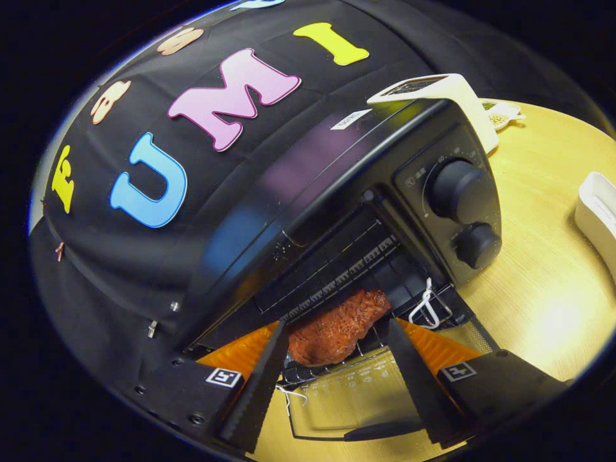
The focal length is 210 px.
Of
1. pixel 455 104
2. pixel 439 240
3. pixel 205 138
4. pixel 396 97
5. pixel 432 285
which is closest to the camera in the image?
pixel 455 104

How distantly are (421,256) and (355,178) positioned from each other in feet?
0.258

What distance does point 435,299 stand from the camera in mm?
150

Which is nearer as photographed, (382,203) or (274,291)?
(382,203)

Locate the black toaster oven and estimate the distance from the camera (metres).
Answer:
(365, 192), 0.088 metres

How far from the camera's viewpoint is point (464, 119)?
0.218ft

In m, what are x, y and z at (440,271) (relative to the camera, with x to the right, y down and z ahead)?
(0.099, 0.034, 0.133)

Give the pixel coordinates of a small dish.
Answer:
(503, 115)

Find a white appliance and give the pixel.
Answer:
[455, 96]

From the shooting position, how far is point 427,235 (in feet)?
0.345

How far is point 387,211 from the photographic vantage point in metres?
0.095

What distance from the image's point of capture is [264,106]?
55.3 centimetres

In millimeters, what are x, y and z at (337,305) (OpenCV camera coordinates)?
(26, 77, 178)

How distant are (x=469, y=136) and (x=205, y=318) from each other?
20.8cm

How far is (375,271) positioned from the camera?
9.56 inches

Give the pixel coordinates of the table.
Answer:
(545, 276)

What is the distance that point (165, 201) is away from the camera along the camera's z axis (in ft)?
2.016

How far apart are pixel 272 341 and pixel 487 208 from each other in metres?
0.158

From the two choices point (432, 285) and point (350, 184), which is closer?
point (350, 184)

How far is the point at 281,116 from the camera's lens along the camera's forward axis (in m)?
0.578

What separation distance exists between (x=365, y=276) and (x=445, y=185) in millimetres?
191

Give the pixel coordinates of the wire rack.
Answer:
[333,273]
